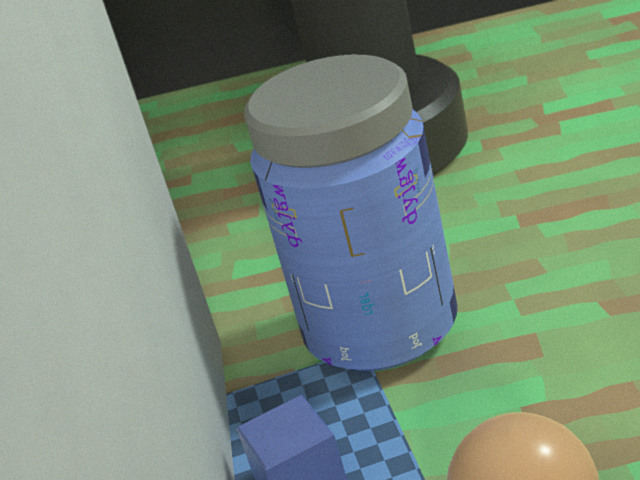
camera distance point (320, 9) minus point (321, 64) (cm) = 9
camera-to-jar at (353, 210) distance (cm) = 35
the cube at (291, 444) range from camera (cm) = 34
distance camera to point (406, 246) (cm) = 37
